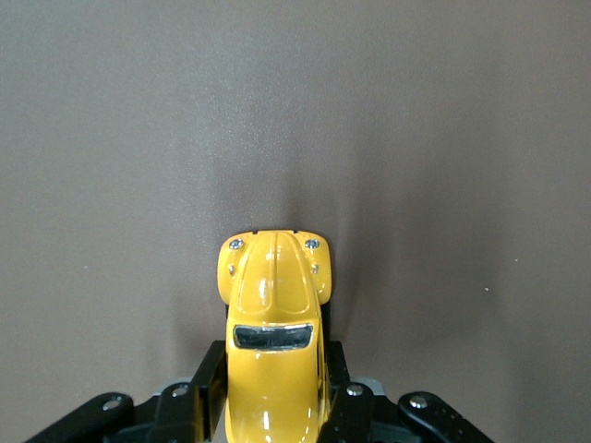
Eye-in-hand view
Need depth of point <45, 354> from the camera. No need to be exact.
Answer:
167 millimeters
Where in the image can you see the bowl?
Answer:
no bowl visible
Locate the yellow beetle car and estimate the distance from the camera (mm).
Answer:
<273, 314>, 135 millimeters
